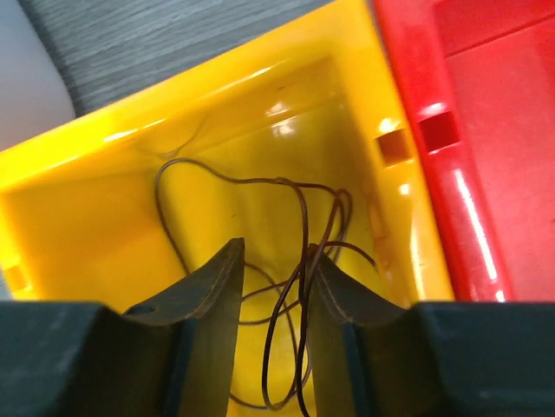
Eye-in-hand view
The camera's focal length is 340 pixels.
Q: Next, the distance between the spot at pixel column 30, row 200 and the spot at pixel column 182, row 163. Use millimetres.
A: 68
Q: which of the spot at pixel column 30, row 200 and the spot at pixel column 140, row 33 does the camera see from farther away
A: spot at pixel column 140, row 33
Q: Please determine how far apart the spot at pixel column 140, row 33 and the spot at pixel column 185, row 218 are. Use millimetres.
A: 89
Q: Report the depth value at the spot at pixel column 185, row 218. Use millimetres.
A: 166
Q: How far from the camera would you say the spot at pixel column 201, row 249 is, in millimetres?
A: 168
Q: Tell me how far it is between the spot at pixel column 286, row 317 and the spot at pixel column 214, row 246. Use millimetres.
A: 50
